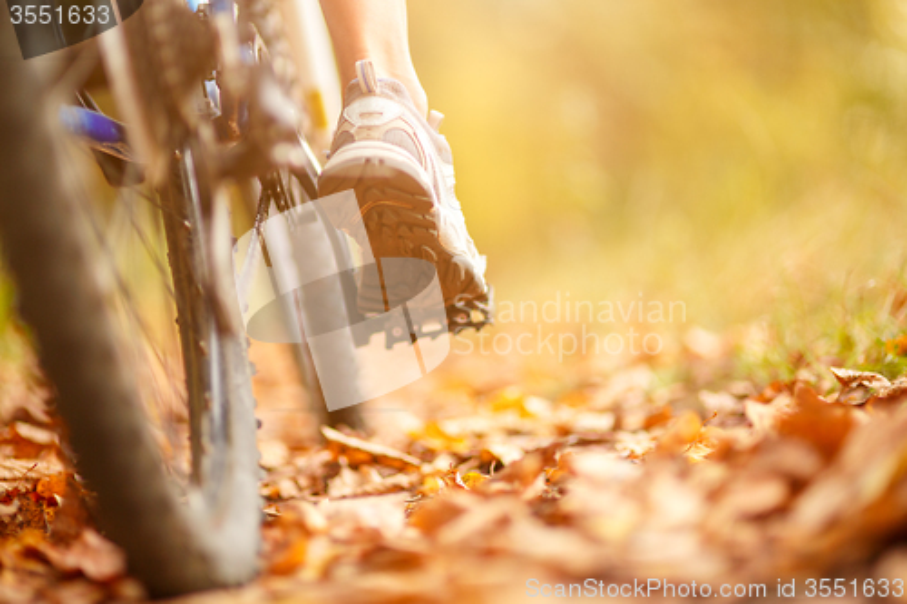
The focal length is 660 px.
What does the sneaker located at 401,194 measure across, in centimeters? Maybe 8.7 cm.
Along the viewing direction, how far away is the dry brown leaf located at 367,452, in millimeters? It's roughly 495 mm from the lens.
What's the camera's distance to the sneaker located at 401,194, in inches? About 17.5 in from the camera.
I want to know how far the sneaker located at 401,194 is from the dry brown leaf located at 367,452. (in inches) I'd say 7.6 in.
